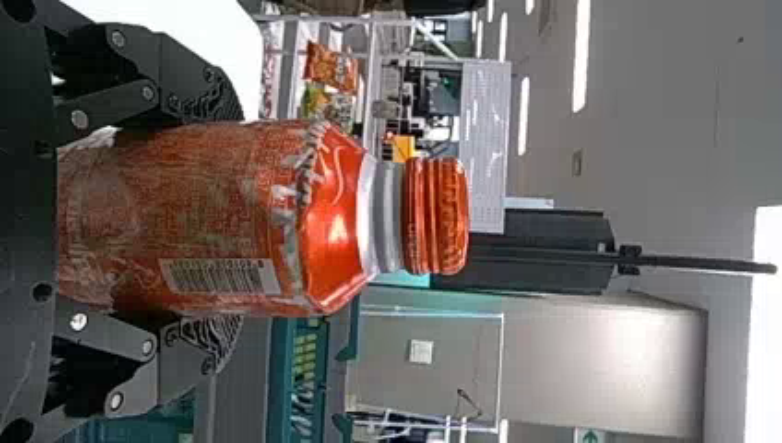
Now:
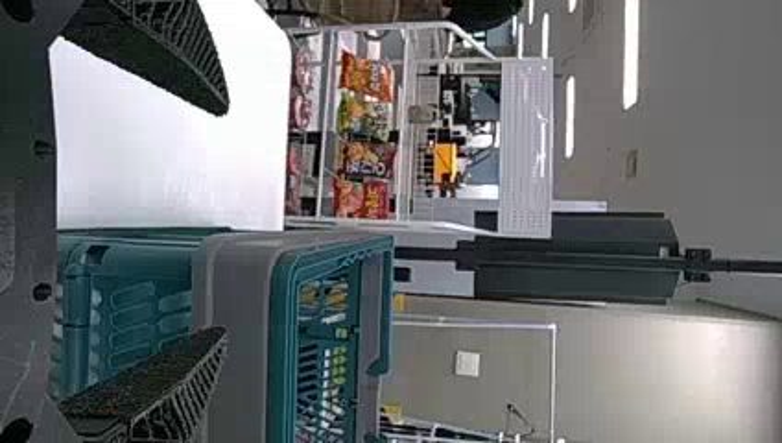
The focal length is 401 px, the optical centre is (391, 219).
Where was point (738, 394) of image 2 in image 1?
[658, 374]
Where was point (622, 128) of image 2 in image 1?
[571, 129]
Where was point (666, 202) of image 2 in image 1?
[607, 201]
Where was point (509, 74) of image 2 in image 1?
[470, 76]
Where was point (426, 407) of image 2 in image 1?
[382, 392]
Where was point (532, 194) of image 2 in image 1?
[487, 192]
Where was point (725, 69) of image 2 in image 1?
[661, 81]
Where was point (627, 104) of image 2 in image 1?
[576, 106]
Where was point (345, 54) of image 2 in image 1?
[311, 45]
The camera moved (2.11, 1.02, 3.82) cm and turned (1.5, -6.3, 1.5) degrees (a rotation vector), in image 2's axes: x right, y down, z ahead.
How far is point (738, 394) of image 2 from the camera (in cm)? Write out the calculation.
In image 1: (658, 374)
Lens distortion: small
Corrected for the turn = (658, 374) rotated by (-1.5, 6.3, -1.5) degrees = (735, 392)
Parallax in x = 735 - 738 = -3 px, too small to triangulate
Estimated depth ~ 193.1 cm
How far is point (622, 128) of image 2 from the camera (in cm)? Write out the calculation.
In image 1: (571, 129)
Lens distortion: small
Corrected for the turn = (571, 129) rotated by (-1.5, 6.3, -1.5) degrees = (623, 130)
Parallax in y = 130 - 128 = 2 px, too small to triangulate
Estimated depth ~ 412.2 cm
